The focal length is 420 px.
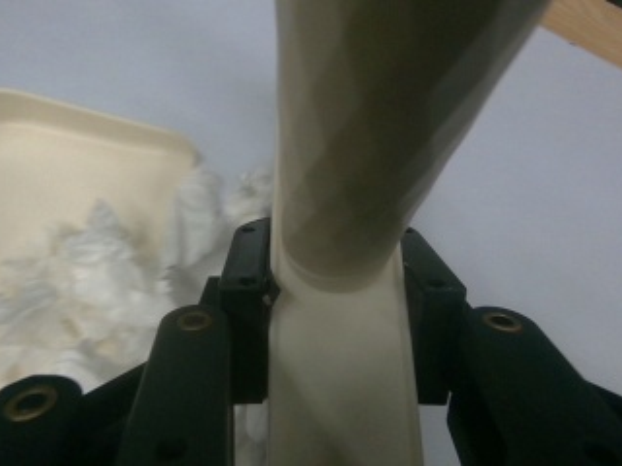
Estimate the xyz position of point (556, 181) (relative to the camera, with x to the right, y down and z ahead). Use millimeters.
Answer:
(122, -26, 218)

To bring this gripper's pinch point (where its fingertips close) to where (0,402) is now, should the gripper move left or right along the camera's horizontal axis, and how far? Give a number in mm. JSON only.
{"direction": "left", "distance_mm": 44}

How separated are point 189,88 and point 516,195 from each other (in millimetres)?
170

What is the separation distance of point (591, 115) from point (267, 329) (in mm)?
243

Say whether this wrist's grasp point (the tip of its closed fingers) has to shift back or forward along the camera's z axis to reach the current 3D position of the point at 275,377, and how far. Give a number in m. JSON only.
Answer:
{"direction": "back", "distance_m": 0.038}

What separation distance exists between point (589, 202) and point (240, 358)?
205 mm

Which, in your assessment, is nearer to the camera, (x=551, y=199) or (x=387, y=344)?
(x=387, y=344)

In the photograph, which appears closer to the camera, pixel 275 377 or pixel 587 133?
pixel 275 377

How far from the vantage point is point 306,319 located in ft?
0.262

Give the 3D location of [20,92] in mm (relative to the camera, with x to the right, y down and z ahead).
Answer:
(-139, -67, 191)

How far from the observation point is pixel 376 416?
7.1cm

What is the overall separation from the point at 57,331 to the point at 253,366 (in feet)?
0.340

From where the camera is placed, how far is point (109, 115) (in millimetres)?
196

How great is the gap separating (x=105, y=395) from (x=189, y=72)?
18.9 cm

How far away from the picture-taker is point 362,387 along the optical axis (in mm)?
73

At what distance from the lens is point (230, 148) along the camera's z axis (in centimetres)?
19.9

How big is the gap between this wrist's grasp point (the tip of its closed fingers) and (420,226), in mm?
96

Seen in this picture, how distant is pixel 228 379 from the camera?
2.37 inches

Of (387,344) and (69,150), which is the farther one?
(69,150)

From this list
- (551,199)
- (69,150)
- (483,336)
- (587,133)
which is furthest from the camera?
(587,133)

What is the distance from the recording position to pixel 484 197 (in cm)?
20.8

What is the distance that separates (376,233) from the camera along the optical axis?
2.65 inches

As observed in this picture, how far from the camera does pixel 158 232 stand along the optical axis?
0.576 ft

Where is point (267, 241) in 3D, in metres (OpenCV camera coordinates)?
(-0.010, 0.002, 0.098)

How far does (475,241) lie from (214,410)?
16.7 centimetres

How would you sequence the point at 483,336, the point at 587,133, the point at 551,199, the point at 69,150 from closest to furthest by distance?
the point at 483,336
the point at 69,150
the point at 551,199
the point at 587,133

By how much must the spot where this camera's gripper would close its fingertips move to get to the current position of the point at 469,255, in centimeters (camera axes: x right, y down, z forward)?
(6.9, 0.3, 8.0)
